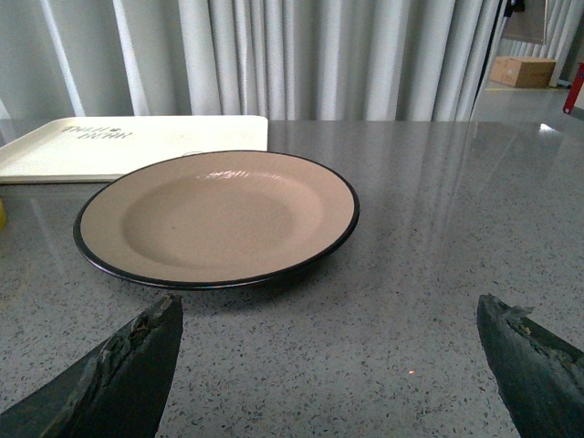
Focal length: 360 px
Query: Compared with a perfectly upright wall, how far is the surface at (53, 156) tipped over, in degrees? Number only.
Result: 89
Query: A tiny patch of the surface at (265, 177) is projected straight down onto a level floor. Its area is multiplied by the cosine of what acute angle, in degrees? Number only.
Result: 35
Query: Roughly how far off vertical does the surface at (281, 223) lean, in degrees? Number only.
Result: 78
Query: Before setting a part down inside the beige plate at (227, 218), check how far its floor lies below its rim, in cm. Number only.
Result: 3.5
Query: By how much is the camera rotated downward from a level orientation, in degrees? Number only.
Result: 29
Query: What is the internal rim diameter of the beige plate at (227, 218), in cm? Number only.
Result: 20.4
